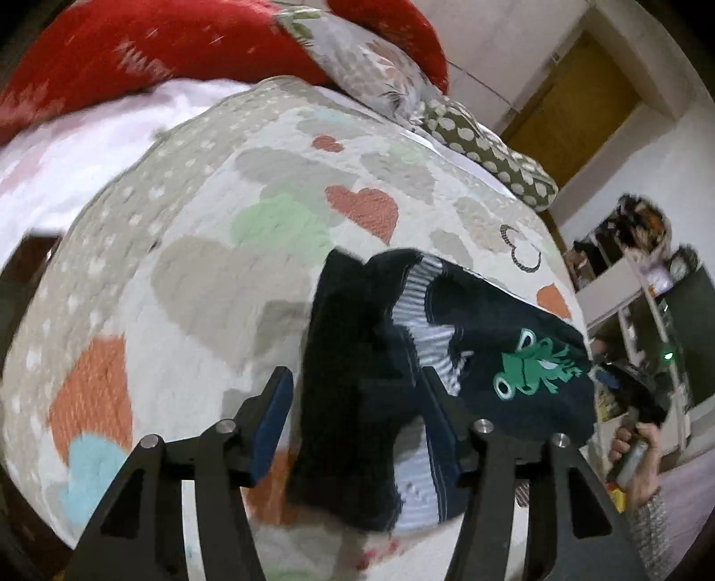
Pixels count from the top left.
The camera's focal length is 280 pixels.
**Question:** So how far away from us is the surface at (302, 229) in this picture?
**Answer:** Approximately 25.5 cm.

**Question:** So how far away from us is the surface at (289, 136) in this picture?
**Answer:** Approximately 33.0 cm.

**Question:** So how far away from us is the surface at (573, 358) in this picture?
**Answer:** Approximately 29.4 cm.

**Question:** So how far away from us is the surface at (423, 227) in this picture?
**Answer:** Approximately 33.7 cm.

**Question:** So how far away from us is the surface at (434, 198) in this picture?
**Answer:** Approximately 38.9 cm.

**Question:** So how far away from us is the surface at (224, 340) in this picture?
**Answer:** Approximately 17.5 cm.

